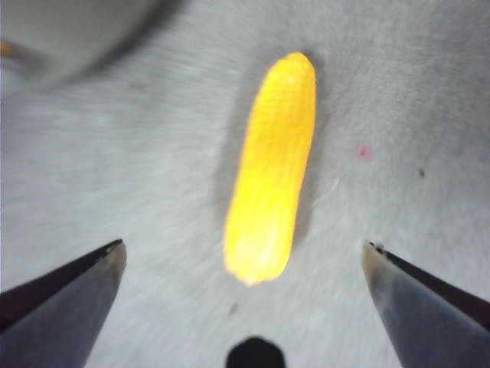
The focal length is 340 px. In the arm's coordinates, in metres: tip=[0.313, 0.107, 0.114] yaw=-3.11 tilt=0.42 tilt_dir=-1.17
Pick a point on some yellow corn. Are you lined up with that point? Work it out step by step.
Yellow corn: at (259, 229)
Where the gripper would land: (267, 230)
Gap right in the image ~ -0.005 m
Gap up in the image ~ 0.000 m
Image right, in the arm's axes = (cos(yaw), sin(yaw)) = (cos(-3.11), sin(-3.11)) = (-1.000, -0.032)
Image up, in the arm's axes = (-sin(yaw), cos(yaw)) = (0.032, -1.000)
Move = gap right * image right + gap up * image up = -0.005 * (-1.000, -0.032) + 0.000 * (0.032, -1.000) = (0.005, 0.000) m
Target = tip + move = (0.313, 0.107) + (0.005, 0.000) = (0.318, 0.107) m
Length of the move = sqrt(0.005**2 + 0.000**2) = 0.005 m
Lined up (within 0.02 m)? 0.005 < 0.02, so yes
